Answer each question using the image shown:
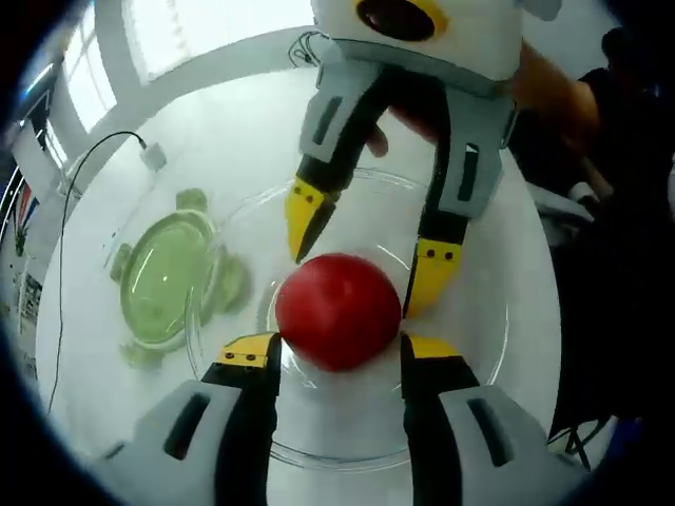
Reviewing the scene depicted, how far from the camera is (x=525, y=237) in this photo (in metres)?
0.184

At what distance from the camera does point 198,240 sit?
0.645 ft

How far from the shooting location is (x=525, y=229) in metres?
0.189

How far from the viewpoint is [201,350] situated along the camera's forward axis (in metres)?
0.141

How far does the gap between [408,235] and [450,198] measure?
105 mm

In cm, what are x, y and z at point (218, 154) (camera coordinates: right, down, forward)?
(-19.4, -14.0, 28.3)

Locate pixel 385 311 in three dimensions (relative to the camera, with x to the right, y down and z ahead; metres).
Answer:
(0.020, 0.032, 0.105)

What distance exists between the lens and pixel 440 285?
10.5 centimetres

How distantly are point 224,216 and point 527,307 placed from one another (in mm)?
317

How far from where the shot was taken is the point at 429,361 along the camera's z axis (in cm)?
8.2

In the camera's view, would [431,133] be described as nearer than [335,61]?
No

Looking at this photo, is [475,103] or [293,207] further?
[293,207]

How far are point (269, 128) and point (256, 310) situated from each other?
288 mm

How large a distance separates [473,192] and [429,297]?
5.8cm

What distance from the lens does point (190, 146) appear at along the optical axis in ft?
1.035

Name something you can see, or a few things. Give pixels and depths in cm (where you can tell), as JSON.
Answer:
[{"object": "white bench", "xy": [211, 137], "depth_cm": 32.1}, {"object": "green lid", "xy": [164, 279], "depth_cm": 17.3}, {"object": "clear container", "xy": [497, 348]}, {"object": "tomato", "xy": [338, 311], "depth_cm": 9.9}]

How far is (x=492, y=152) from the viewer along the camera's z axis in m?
0.072

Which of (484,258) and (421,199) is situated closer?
(484,258)
